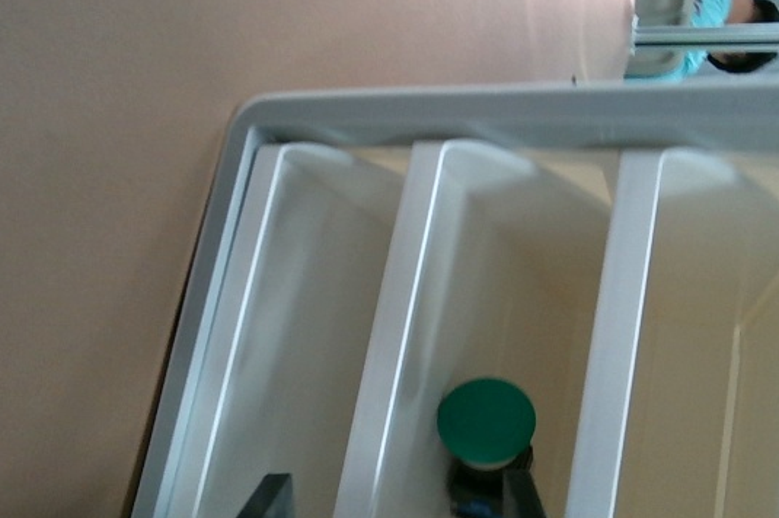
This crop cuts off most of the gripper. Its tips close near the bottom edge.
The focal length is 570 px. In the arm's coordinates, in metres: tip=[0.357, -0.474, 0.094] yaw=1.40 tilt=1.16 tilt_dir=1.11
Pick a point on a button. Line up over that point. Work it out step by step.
Button: at (485, 432)
Going straight down, the gripper lands at: (361, 486)
Gap right in the picture ≈ 0.057 m
Gap up in the picture ≈ -0.012 m (measured in the arm's xy plane; from this camera angle, the point appears above the landing spot)
Picture right, in the arm's axes = (cos(yaw), sin(yaw)) = (cos(1.40), sin(1.40)) = (0.170, 0.985)
Picture up, in the arm's axes = (-sin(yaw), cos(yaw)) = (-0.985, 0.170)
Move = gap right * picture right + gap up * picture up = 0.057 * (0.170, 0.985) + (-0.012) * (-0.985, 0.170) = (0.022, 0.054) m
Target = tip + move = (0.357, -0.474) + (0.022, 0.054) = (0.379, -0.420) m
Length of the move = sqrt(0.022^2 + 0.054^2) = 0.058 m
Already lined up (within 0.02 m)? 0.058 >= 0.02, so no
